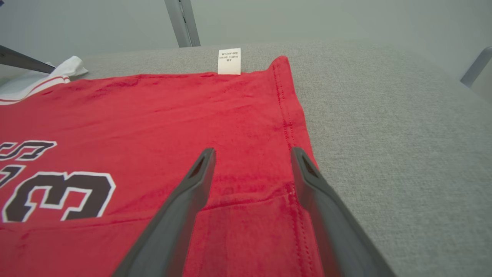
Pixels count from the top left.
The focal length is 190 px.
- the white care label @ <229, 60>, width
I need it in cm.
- 2.6 cm.
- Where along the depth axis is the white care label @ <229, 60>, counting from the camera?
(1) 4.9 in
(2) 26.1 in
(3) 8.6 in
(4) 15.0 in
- 3
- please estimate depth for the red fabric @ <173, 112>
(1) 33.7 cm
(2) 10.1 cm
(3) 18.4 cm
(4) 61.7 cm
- 3
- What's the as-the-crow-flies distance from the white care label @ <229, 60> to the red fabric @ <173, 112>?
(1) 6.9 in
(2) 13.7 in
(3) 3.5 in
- 3
